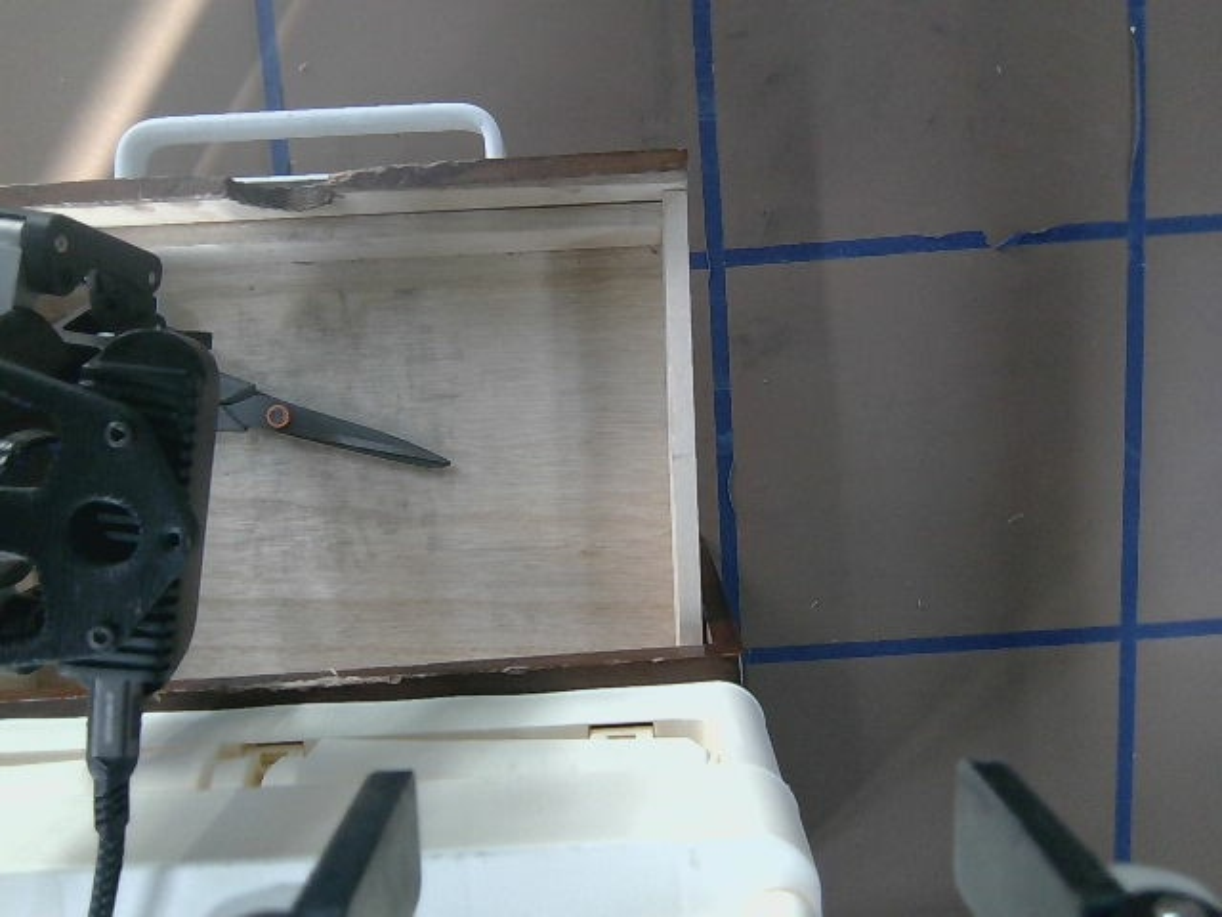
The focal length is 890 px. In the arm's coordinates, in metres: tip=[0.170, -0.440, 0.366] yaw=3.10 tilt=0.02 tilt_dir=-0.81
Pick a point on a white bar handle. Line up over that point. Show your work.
White bar handle: pixel (149, 134)
Where the gripper would land: (655, 543)
Gap right in the picture ≈ -0.207 m
Gap up in the picture ≈ 0.180 m
Picture right, in the arm's axes = (cos(yaw), sin(yaw)) = (cos(3.10), sin(3.10)) = (-0.999, 0.042)
Picture up, in the arm's axes = (-sin(yaw), cos(yaw)) = (-0.042, -0.999)
Move = gap right * picture right + gap up * picture up = -0.207 * (-0.999, 0.042) + 0.180 * (-0.042, -0.999) = (0.199, -0.189) m
Target = tip + move = (0.170, -0.440) + (0.199, -0.189) = (0.369, -0.629) m
Length of the move = sqrt(0.199^2 + (-0.189)^2) = 0.274 m
Lined up before moving (within 0.02 m)? 0.274 >= 0.02, so no
